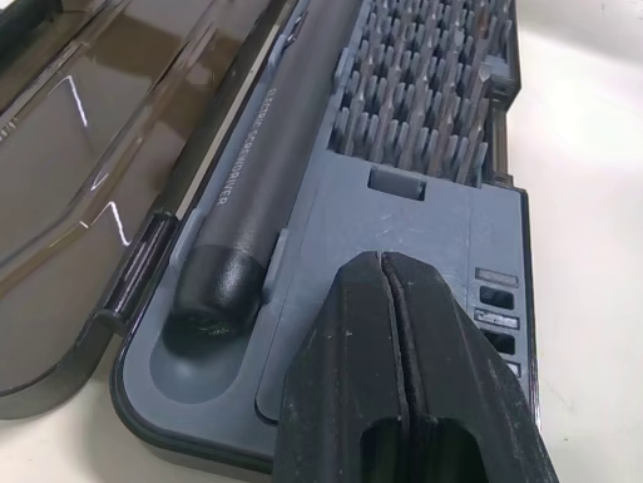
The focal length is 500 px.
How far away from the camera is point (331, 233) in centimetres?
10.9

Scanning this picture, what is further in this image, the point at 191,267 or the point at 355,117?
the point at 355,117

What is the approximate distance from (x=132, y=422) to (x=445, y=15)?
159 mm

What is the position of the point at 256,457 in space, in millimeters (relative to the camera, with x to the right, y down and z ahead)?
(-11, 36, 84)

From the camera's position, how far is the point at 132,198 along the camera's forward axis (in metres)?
0.123

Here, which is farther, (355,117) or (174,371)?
(355,117)

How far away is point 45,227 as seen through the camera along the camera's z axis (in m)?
0.115

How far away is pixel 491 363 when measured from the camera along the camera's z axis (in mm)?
64

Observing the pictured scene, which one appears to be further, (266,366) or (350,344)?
(266,366)

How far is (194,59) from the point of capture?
0.160 meters

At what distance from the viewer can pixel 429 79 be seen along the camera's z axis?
148 mm

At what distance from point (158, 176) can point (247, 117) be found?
29 mm

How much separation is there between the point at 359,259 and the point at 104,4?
0.141 metres

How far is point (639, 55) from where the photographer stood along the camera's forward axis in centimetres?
20.1

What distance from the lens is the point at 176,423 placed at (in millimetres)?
86

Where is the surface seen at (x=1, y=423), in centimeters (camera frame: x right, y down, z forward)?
(-6.1, 3.5, 9.5)

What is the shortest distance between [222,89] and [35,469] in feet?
0.348

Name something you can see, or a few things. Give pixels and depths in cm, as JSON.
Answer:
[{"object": "dark driver handle", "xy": [268, 169], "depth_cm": 10.9}]
